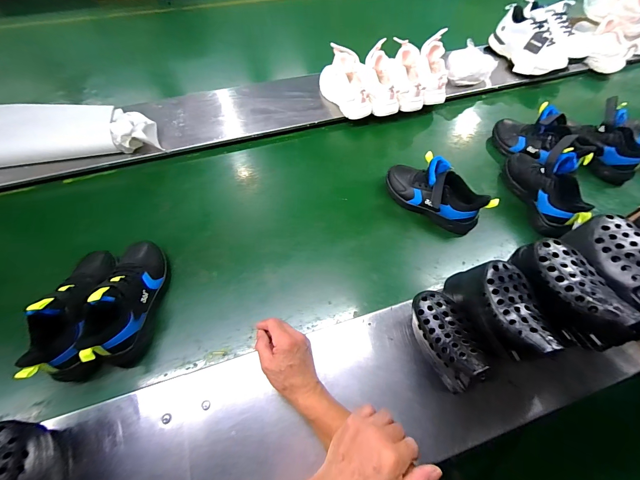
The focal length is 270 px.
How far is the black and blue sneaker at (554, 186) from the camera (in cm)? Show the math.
Edge pixels: (526, 150), (556, 237)
True size across the line of sight ≈ 21.9 cm
Size in pixels = sqrt((556 - 526)^2 + (237 - 150)^2) = 92 px
Depth = focal length * true size / size in pixels = 270 * 21.9 / 92 = 64.3 cm
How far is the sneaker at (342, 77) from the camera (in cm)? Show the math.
Edge pixels: (333, 43), (350, 120)
True size across the line of sight ≈ 23.1 cm
Size in pixels = sqrt((350 - 333)^2 + (120 - 43)^2) = 79 px
Depth = focal length * true size / size in pixels = 270 * 23.1 / 79 = 78.9 cm
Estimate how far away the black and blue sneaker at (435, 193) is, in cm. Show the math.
Edge pixels: (392, 166), (475, 226)
True size across the line of sight ≈ 23.7 cm
Size in pixels = sqrt((475 - 392)^2 + (226 - 166)^2) = 102 px
Depth = focal length * true size / size in pixels = 270 * 23.7 / 102 = 62.7 cm
